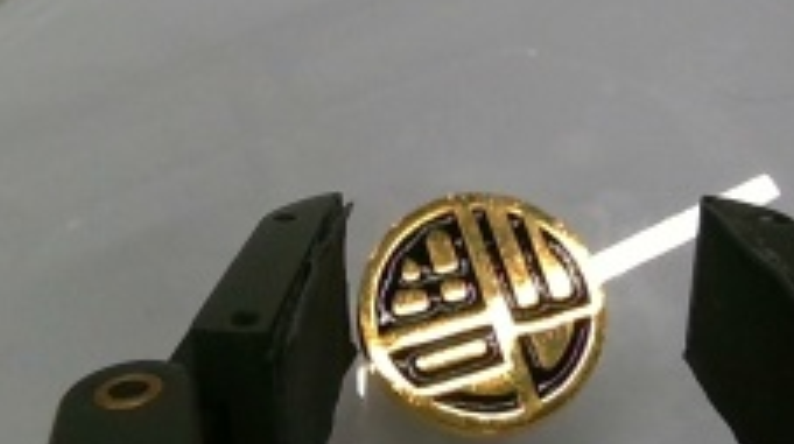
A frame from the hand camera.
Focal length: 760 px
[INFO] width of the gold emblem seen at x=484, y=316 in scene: 3.3 centimetres
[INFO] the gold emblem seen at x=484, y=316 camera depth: 10.2 centimetres
